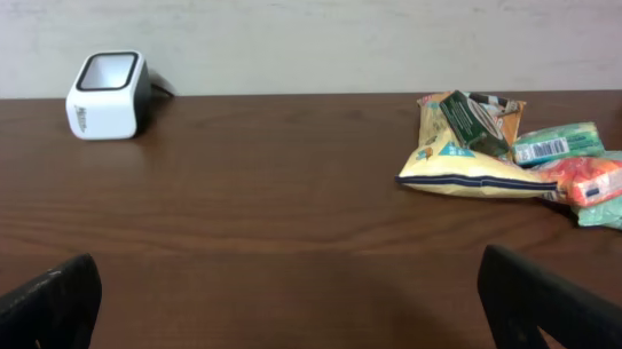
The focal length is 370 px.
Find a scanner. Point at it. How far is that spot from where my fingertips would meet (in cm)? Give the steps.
Where the fingertips would meet: pixel (281, 285), depth: about 9.5 cm
Scanner: pixel (108, 95), depth: about 47.8 cm
Forward = object depth - fingertip depth = 47.8 - 9.5 = 38.3 cm
Right of the fingertips: about -22.4 cm
Down from the fingertips: about -10.5 cm
Total distance = sqrt(forward^2 + right^2 + down^2) = sqrt(38.3^2 + (-22.4)^2 + (-10.5)^2) = 45.6 cm
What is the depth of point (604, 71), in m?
0.607
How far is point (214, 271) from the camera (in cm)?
30.7
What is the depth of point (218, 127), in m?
0.527
